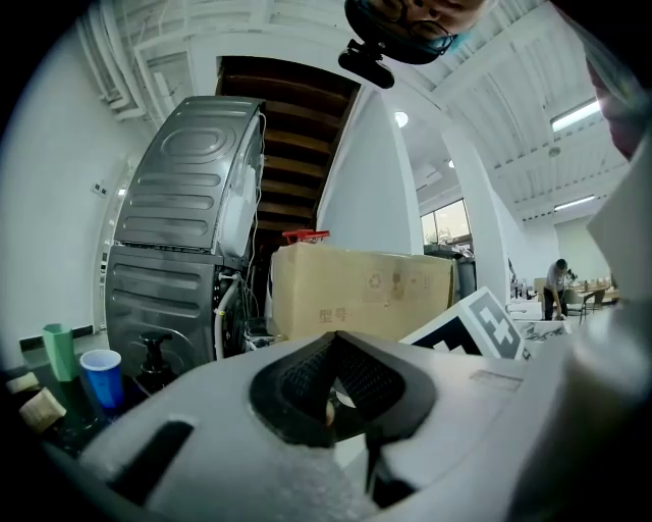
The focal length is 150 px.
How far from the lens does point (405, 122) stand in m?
2.83

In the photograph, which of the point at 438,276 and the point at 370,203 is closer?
the point at 438,276

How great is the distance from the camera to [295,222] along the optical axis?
207.8 centimetres

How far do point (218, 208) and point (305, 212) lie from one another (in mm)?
1548

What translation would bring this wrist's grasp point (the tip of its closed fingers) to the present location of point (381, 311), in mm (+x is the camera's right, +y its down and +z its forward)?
(105, 61, 201)

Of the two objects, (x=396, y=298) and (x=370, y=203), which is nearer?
(x=396, y=298)

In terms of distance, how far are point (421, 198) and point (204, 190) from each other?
715.0 cm

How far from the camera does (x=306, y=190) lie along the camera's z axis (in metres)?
1.73

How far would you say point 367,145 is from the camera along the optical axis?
1066 mm

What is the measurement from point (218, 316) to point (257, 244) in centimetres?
181.6

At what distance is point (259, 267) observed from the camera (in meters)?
2.05

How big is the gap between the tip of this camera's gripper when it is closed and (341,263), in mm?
180

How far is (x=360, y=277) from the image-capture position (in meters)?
0.30

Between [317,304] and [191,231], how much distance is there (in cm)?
48.2

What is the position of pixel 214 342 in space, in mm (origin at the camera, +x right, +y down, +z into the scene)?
(-368, 269, 390)

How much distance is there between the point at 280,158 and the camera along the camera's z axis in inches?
55.31

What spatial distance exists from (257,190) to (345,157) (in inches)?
43.60

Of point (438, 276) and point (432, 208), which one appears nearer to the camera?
point (438, 276)

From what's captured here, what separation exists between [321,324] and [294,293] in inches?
3.02

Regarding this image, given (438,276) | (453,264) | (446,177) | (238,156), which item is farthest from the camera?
(446,177)

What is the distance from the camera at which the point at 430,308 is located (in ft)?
1.24

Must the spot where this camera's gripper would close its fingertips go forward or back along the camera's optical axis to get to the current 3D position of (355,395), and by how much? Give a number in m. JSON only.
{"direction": "back", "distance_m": 0.033}

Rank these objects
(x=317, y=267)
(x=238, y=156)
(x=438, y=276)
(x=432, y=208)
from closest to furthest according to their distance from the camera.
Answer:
(x=317, y=267) → (x=438, y=276) → (x=238, y=156) → (x=432, y=208)

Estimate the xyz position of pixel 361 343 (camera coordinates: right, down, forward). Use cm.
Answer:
(2.0, 5.2, 8.7)

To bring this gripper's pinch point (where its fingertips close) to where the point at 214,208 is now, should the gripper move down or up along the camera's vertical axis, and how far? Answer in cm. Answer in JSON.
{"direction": "up", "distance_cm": 22.4}

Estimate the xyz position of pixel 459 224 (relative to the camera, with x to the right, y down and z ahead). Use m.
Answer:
(5.179, -1.338, 4.939)

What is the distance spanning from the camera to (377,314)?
1.010 feet
